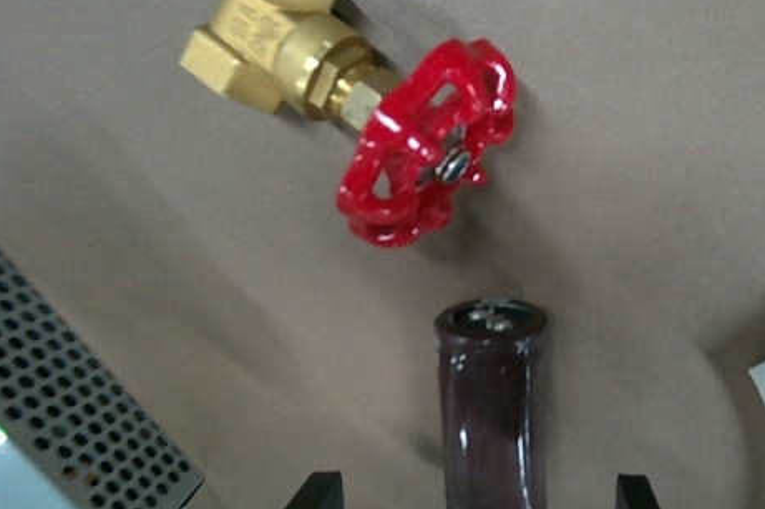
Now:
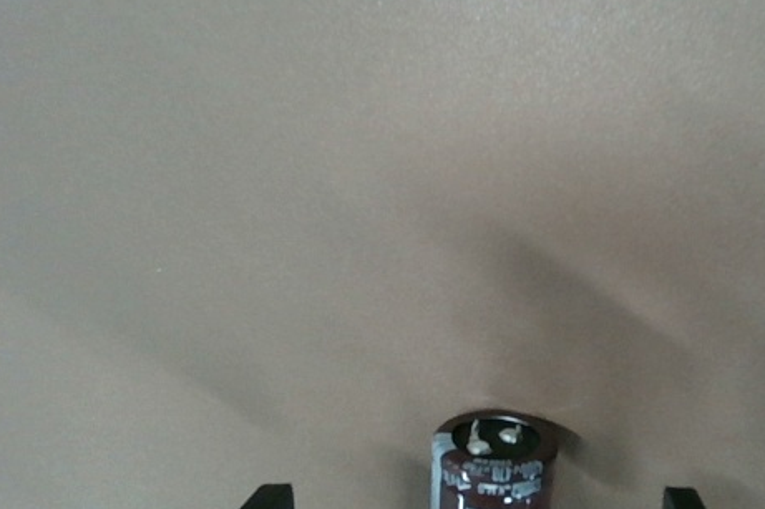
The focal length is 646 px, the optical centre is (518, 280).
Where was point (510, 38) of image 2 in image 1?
out of view
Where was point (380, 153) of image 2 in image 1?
out of view
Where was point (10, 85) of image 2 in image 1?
out of view
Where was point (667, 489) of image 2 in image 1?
on the gripper
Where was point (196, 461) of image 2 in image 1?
out of view
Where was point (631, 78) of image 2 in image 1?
out of view
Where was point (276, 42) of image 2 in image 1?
out of view
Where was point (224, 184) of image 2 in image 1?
out of view
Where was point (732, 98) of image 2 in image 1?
out of view
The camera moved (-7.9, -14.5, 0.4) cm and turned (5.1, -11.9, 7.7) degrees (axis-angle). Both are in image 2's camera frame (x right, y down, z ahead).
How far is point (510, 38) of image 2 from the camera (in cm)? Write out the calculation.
Match in image 1: out of view, so can't triangulate
Estimated depth ~ 14.5 cm
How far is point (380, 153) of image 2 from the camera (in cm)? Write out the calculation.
Match in image 1: out of view, so can't triangulate
Estimated depth ~ 15.8 cm
